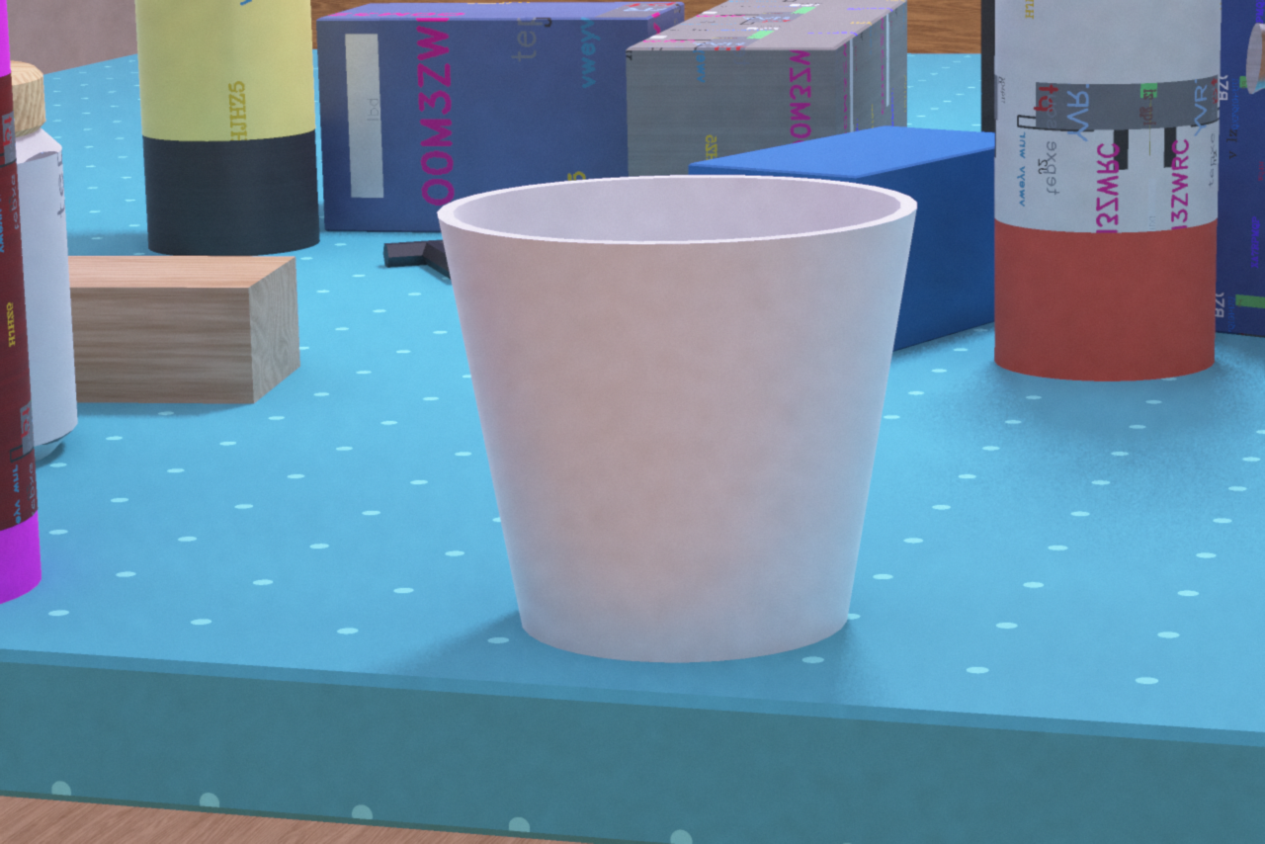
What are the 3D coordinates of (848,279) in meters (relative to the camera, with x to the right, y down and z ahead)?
(0.039, -0.026, 0.581)

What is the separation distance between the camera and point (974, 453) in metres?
0.77

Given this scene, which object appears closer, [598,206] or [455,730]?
[455,730]

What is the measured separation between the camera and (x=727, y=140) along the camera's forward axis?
1.05 metres

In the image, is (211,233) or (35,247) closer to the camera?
(35,247)

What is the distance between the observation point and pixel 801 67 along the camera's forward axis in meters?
1.04

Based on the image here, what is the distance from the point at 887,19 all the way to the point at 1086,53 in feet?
1.13

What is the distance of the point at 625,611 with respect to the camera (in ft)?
1.95

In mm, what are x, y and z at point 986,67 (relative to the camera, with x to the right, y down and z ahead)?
(119, -119, 1070)

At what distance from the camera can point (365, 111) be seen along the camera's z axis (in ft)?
3.71

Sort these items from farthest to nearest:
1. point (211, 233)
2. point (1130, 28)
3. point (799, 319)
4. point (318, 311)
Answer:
point (211, 233) → point (318, 311) → point (1130, 28) → point (799, 319)

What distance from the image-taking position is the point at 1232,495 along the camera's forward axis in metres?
0.72

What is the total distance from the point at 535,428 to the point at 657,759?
0.214ft

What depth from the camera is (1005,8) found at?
0.85 m

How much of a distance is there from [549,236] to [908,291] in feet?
0.89

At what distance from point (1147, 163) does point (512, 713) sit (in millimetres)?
320

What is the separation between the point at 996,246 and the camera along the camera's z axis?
0.87m
